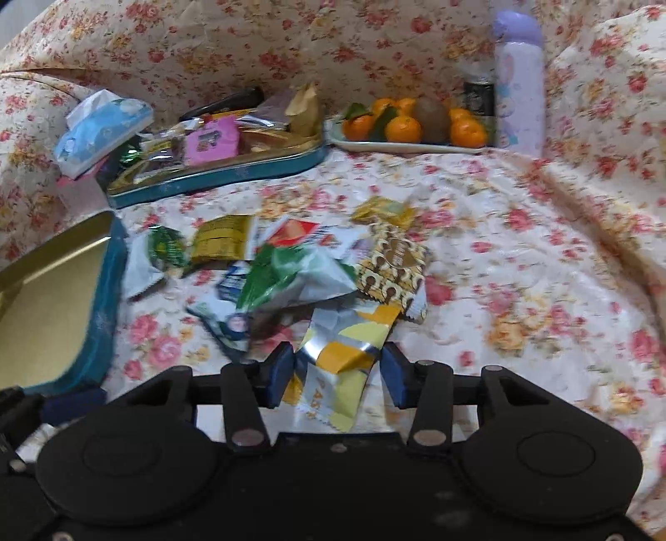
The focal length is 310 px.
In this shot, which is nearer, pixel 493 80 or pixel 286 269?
pixel 286 269

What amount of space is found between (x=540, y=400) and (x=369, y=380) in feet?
0.31

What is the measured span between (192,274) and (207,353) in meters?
0.08

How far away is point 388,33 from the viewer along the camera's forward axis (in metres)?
0.31

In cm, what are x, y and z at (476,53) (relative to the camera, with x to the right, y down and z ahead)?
(18.2, -29.7, 31.2)

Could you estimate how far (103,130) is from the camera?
30.5 cm

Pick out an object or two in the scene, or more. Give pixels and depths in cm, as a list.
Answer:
- yellow-and-silver packet (346,366): 13.2 cm
- fruit plate (400,147): 32.0 cm
- green packet (291,279): 16.2 cm

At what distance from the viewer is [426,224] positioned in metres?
0.24

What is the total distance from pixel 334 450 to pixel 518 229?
246mm

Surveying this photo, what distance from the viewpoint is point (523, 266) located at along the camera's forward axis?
0.669 feet

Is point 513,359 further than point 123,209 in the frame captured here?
No

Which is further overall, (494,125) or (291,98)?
(291,98)

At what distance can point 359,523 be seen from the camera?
3.6cm

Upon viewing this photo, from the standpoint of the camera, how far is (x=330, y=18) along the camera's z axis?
0.30 m

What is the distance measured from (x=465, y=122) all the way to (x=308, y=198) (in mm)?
208

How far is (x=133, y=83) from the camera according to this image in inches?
14.43

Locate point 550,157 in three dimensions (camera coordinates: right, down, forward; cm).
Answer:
(26.5, -14.7, 31.0)

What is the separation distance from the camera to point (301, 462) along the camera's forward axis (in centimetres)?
5.0
